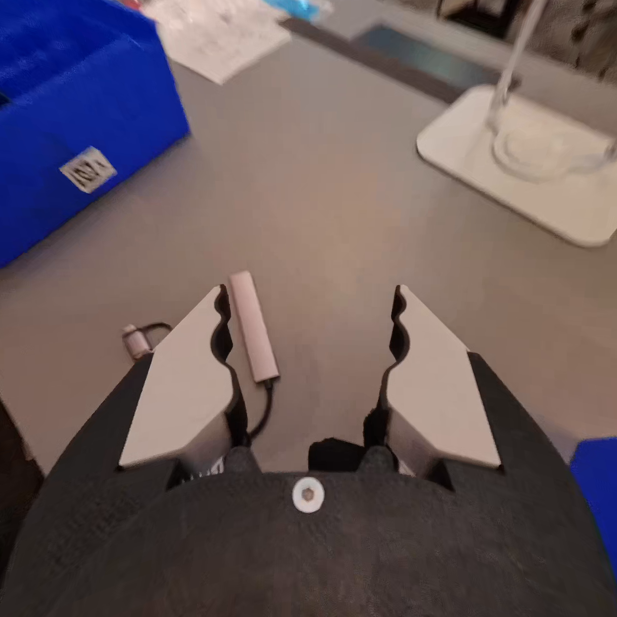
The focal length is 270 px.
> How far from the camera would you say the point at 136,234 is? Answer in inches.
11.5 inches
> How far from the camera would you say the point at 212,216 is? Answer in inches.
11.7 inches
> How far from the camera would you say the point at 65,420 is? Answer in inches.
8.6 inches
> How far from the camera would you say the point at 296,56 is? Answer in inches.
16.3 inches
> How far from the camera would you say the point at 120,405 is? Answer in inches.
2.8 inches
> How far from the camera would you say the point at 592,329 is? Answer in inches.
9.2 inches
